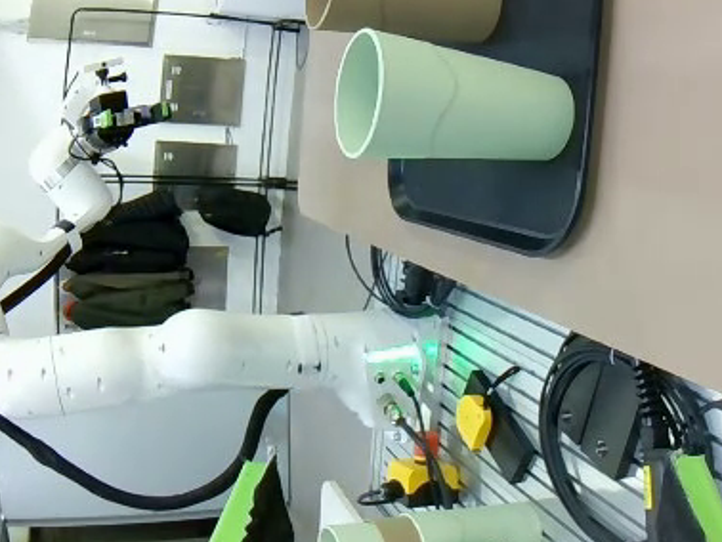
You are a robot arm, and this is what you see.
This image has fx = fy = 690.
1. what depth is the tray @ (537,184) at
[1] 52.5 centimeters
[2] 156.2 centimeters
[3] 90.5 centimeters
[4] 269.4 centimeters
[1]
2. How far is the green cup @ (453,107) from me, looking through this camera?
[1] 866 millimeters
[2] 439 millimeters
[2]
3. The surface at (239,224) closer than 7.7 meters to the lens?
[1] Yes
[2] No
[1]
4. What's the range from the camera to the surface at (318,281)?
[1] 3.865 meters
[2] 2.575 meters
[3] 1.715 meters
[1]
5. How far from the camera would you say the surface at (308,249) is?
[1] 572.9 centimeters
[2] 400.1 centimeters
[2]
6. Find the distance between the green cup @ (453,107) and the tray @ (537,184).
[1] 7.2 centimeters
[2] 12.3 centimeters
[2]
